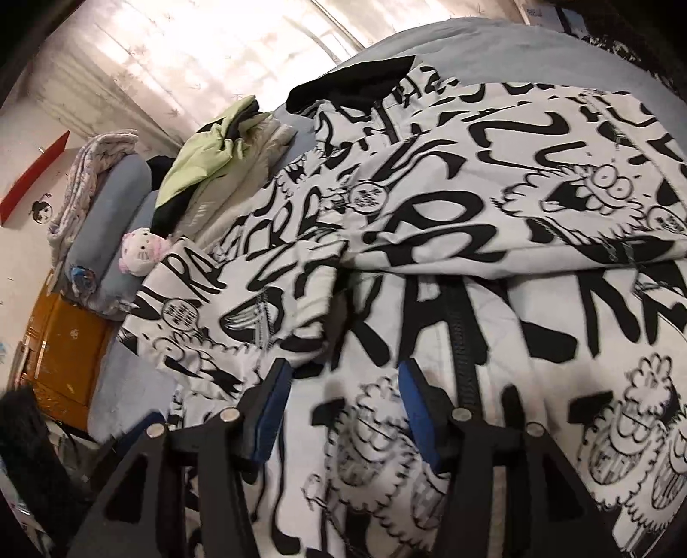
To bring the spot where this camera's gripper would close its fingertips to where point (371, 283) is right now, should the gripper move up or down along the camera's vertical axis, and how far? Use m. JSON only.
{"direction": "up", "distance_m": 0.047}

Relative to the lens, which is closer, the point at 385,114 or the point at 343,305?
the point at 343,305

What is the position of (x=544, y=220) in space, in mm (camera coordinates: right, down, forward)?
(117, -45, 117)

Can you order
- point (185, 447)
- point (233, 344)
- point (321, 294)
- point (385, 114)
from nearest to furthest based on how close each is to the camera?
point (185, 447), point (321, 294), point (233, 344), point (385, 114)

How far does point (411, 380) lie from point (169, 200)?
501 mm

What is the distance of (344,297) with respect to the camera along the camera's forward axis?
0.681 feet

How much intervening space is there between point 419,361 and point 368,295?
2.62 inches

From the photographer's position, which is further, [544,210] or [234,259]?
[234,259]

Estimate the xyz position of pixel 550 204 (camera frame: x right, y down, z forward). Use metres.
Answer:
(0.138, -0.062, 0.129)

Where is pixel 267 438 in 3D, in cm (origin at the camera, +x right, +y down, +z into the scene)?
(-2.5, 4.7, 7.6)

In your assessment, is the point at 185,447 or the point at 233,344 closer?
the point at 185,447

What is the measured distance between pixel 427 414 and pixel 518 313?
0.088 metres

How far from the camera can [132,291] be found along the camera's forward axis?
669 mm

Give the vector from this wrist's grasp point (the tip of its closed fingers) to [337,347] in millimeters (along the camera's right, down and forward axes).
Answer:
(-6, -3, 44)

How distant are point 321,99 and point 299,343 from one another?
453mm

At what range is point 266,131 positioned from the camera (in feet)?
1.446

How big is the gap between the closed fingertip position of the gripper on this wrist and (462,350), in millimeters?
64

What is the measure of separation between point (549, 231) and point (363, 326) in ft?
0.439

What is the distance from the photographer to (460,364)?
0.416ft

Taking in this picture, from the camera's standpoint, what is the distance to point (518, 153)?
16.3 cm

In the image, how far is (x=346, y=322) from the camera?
0.190 m

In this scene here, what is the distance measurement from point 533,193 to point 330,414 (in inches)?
7.87

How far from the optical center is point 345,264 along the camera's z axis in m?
0.215

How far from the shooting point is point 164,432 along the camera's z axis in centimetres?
6.1

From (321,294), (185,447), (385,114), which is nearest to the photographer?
(185,447)

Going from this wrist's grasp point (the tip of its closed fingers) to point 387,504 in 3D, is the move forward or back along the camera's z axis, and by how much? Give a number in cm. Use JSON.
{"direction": "back", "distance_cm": 3.5}

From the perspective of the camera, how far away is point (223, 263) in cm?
35.3
